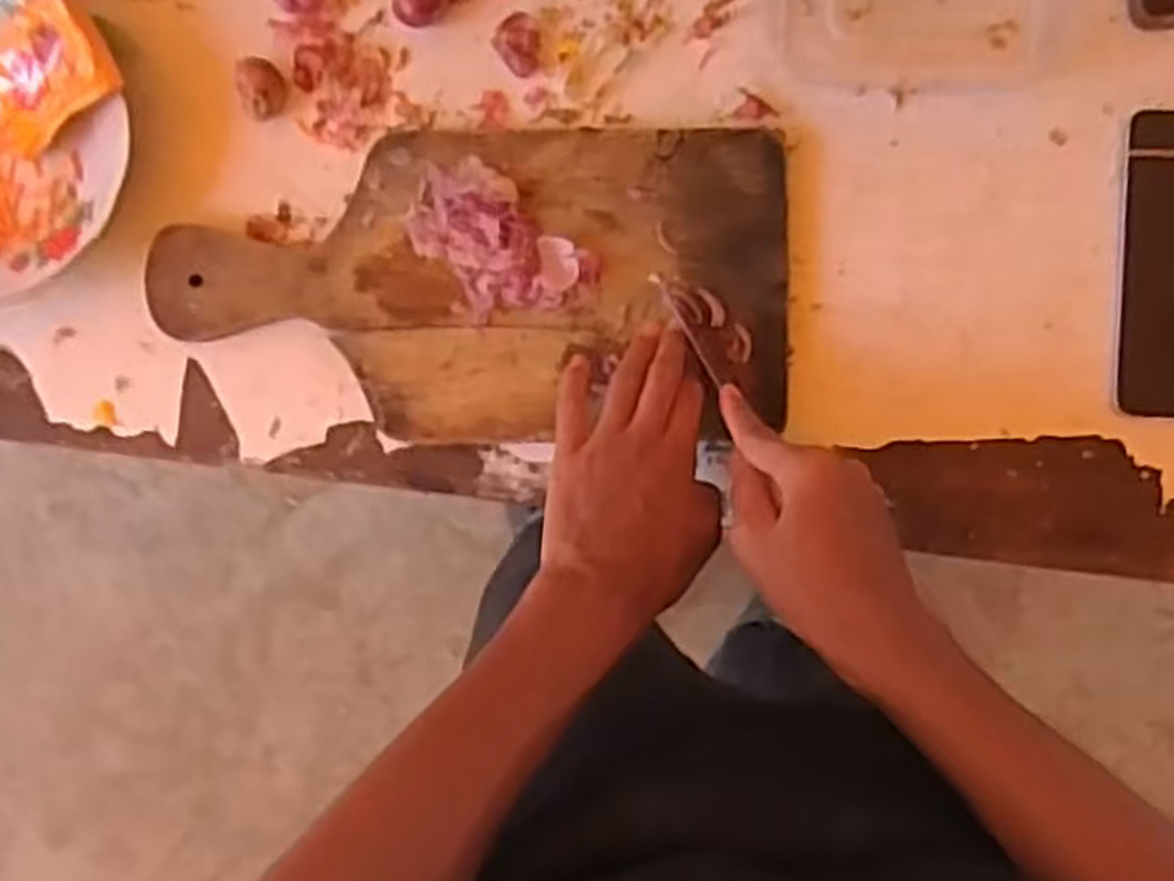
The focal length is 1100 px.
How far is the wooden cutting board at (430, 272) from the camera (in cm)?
59.6
